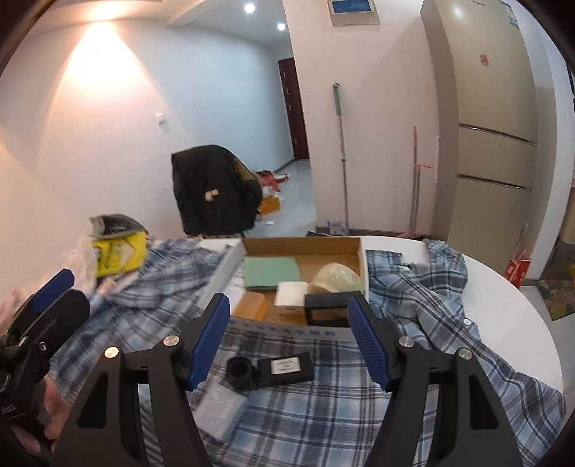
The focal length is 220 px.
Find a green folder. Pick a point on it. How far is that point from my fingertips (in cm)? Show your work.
Where the fingertips would meet: at (288, 300), depth ≈ 12.9 cm
Green folder: at (264, 273), depth ≈ 37.3 cm
Ahead = object depth − fingertip depth = 37.3 − 12.9 = 24.4 cm
Right of the fingertips ≈ -3.8 cm
Down from the fingertips ≈ 2.0 cm
Distance = √(ahead² + right² + down²) = √(24.4² + (-3.8)² + 2.0²) = 24.8 cm
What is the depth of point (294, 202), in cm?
257.2
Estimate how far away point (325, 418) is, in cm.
17.8
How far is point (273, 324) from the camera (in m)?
0.26
